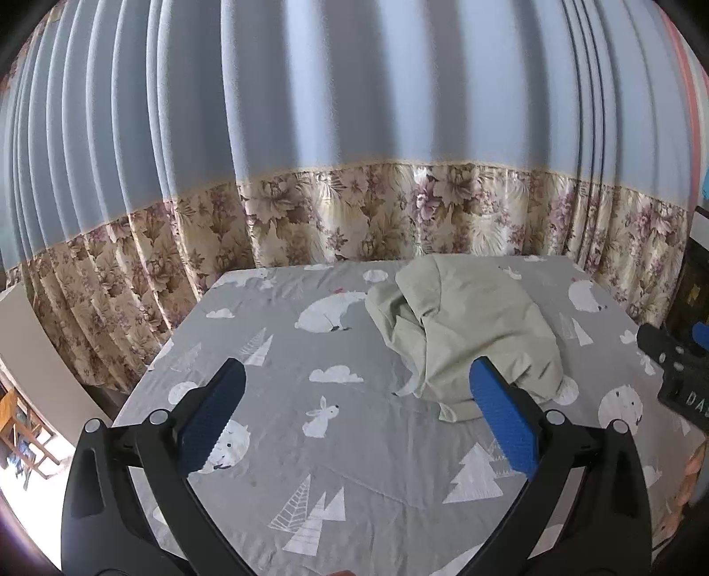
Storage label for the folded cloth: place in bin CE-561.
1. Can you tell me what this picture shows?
Two black grippers with blue pads reach over a grey animal-print sheet with a crumpled beige cloth on it, in front of blue and floral curtains.
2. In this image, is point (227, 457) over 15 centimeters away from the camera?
yes
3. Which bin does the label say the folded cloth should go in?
The folded cloth should go in bin CE-561.
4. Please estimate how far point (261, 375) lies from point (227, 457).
15.0 centimeters
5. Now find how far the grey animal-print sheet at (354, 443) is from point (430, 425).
9.7 centimeters
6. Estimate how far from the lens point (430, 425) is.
30.3 centimeters
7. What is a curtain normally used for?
It is normally used to cover a window or opening, blocking light and giving privacy.
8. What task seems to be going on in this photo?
The grippers seem to be about to handle or fold the crumpled cloth.
